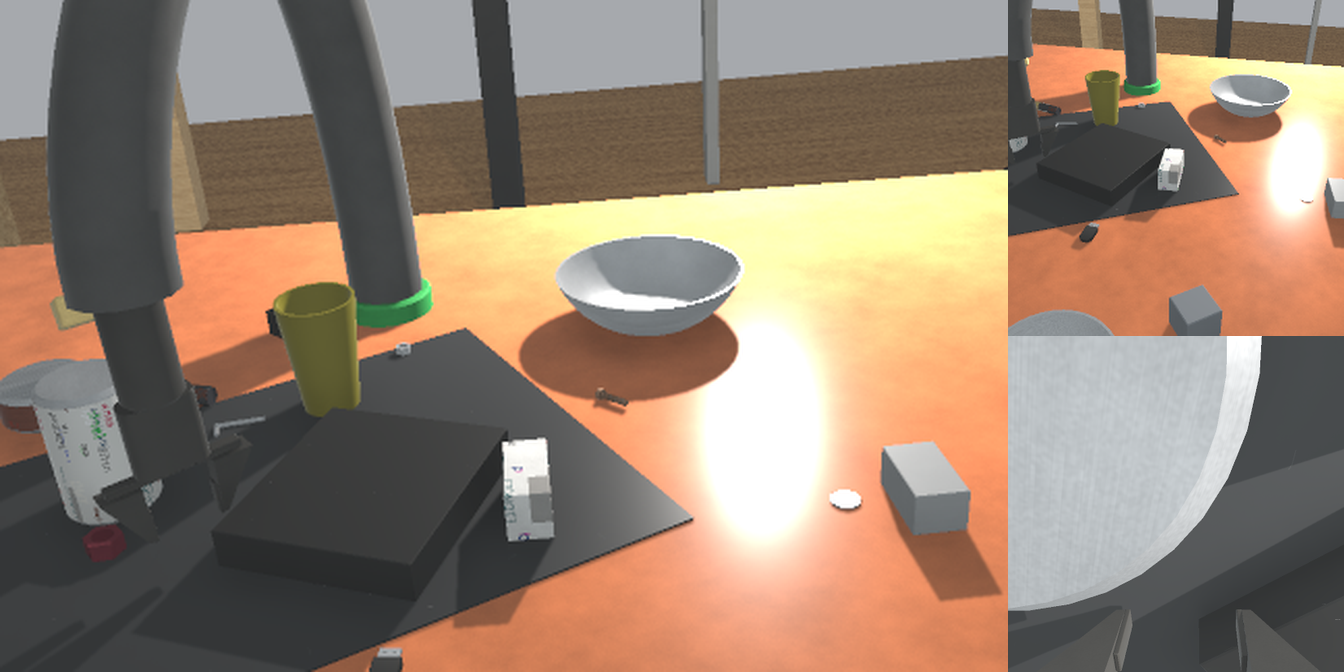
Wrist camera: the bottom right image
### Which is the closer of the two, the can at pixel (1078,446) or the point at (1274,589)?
The can at pixel (1078,446).

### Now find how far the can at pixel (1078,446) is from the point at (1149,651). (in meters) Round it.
Roughly 0.19 meters in a straight line.

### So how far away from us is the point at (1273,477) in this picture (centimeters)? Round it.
The depth is 16 centimeters.

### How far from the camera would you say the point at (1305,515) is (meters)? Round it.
0.16 meters, roughly.

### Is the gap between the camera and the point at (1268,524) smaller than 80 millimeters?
no

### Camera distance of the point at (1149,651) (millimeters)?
206 millimeters, roughly.

